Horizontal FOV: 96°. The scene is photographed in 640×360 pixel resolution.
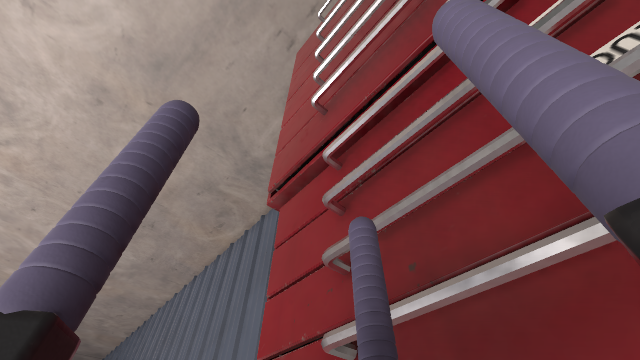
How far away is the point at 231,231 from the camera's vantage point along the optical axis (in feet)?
7.408

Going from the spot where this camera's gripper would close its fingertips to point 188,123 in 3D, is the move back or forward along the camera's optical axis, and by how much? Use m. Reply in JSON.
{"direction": "back", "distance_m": 0.022}

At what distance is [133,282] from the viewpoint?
9.214ft

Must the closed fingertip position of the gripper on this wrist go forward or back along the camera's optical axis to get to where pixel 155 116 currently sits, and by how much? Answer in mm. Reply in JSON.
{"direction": "back", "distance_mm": 28}

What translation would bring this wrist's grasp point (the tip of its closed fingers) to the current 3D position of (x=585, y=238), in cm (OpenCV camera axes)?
(12.8, 5.1, 0.3)

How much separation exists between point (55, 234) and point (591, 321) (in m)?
0.235

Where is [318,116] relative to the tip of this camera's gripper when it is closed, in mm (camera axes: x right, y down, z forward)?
(-7, -107, 443)

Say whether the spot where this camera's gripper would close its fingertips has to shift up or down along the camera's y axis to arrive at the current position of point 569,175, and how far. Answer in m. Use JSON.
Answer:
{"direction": "down", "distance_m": 0.021}

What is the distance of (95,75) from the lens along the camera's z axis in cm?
143.6

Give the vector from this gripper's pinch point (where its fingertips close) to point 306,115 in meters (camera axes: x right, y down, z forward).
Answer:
(-0.035, -0.124, 0.512)

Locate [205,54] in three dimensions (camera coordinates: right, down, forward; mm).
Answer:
(-542, -595, 1363)

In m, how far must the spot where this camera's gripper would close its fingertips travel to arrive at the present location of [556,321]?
0.170

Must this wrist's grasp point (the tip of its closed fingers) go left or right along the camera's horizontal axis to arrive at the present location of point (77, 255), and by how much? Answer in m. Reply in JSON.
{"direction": "left", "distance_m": 0.060}

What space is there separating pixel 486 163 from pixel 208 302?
2.304 m

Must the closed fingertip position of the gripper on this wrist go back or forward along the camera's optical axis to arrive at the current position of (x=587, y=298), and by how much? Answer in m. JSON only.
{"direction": "forward", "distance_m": 0.021}

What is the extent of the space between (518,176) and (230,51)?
55.14 inches

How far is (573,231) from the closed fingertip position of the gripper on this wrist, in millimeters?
135

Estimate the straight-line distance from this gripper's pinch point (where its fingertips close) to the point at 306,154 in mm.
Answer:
393

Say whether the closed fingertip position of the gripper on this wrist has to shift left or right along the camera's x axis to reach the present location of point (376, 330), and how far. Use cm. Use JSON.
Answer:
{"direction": "right", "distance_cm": 2.0}

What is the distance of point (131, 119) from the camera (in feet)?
5.252
